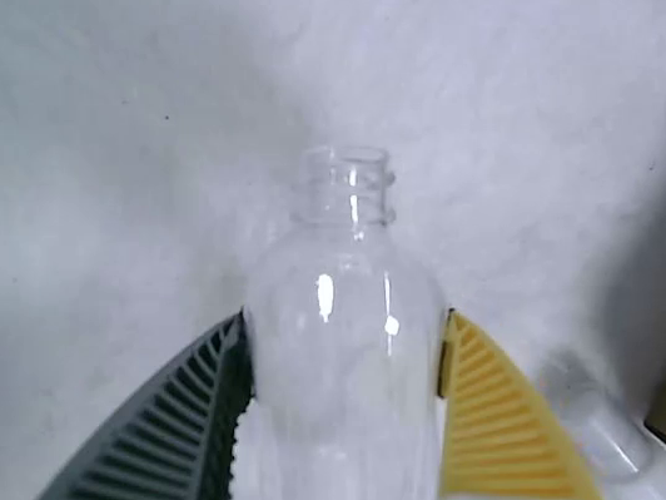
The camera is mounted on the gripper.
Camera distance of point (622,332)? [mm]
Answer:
184
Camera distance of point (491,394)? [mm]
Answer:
106
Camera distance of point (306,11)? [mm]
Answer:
167
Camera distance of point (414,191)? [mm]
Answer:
175
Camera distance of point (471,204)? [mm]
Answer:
176
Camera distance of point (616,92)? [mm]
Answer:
176
